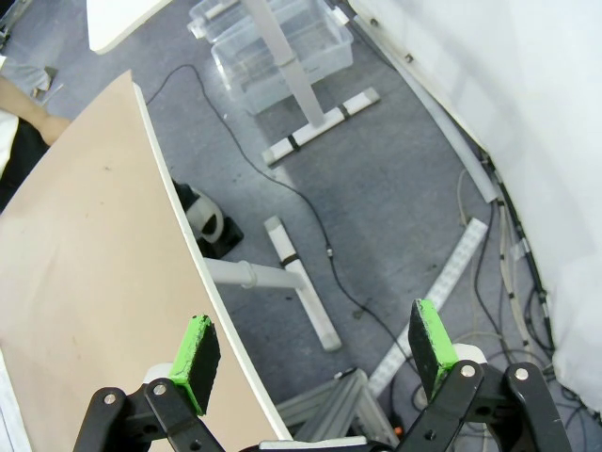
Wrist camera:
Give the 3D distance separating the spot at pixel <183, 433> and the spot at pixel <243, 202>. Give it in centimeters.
136.9 centimeters
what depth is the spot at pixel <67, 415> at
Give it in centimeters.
33.4 centimeters
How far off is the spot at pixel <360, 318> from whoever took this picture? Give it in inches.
47.1 inches
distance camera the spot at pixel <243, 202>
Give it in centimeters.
141.3 centimeters
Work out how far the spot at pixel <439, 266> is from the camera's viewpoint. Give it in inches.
46.0 inches
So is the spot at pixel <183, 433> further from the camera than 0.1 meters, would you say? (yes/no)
no
